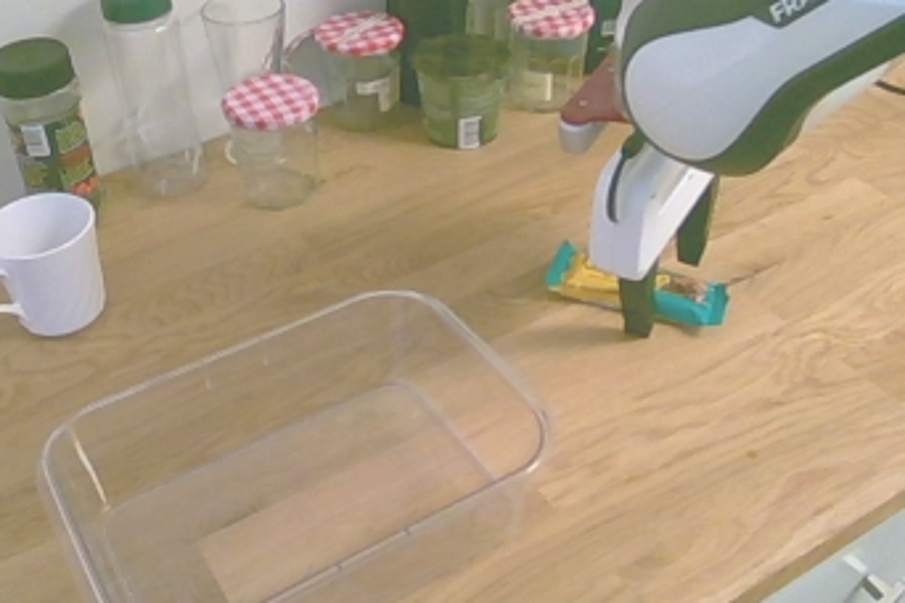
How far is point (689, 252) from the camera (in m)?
0.790
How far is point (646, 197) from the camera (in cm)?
60.9
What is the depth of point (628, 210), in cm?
61.7
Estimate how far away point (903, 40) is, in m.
0.405
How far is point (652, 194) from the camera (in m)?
0.613
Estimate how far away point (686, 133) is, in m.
0.489
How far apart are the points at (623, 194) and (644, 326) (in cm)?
15.9
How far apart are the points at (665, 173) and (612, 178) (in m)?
0.041
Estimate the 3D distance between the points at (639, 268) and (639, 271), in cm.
0.3
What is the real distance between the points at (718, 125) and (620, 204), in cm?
14.3
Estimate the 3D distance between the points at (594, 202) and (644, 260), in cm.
4.9
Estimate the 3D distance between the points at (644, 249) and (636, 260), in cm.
0.8
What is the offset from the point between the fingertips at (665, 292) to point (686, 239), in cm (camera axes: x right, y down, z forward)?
1.9, -3.9, 1.0
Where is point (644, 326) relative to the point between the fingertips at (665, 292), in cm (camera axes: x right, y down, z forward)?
-2.6, 2.3, -3.6
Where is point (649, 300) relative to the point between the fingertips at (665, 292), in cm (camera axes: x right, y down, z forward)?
-3.1, 0.3, -6.4
